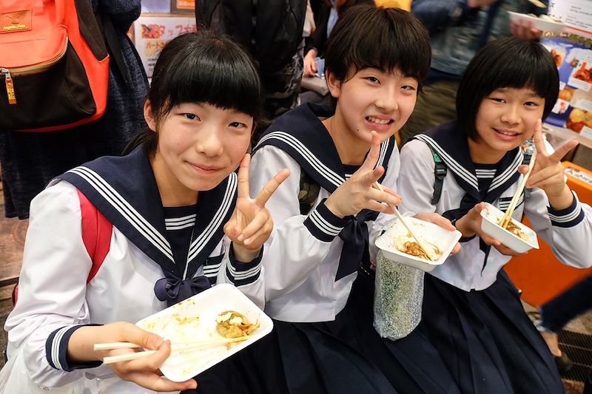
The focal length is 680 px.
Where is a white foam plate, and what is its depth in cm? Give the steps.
Position in the image: (203, 329)
Opposite edges: (161, 366), (256, 305)
Span in the image = sqrt((256 - 161)^2 + (366 - 305)^2) = 113 px
True span: about 14.3 cm
Distance = focal length * true span / span in the image = 680 * 14.3 / 113 = 86.1 cm
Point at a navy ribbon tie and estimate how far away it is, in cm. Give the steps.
Position in the image: (354, 243)
Opposite edges: (336, 281), (365, 209)
Span in the image = sqrt((365 - 336)^2 + (281 - 209)^2) = 78 px
True span: about 12.6 cm
Distance = focal length * true span / span in the image = 680 * 12.6 / 78 = 109.8 cm
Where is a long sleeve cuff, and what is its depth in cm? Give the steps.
Position in the image: (62, 350)
Opposite edges: (52, 332), (77, 369)
Span in the image = sqrt((77 - 52)^2 + (369 - 332)^2) = 45 px
True span: about 5.3 cm
Distance = focal length * true span / span in the image = 680 * 5.3 / 45 = 80.1 cm
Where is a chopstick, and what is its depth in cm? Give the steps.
Position in the image: (152, 352)
Opposite edges: (95, 349), (249, 337)
Span in the image = sqrt((249 - 95)^2 + (349 - 337)^2) = 154 px
True span: about 17.4 cm
Distance = focal length * true span / span in the image = 680 * 17.4 / 154 = 76.8 cm
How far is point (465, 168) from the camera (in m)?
1.223
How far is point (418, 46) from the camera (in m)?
1.062
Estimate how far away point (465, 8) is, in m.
1.376
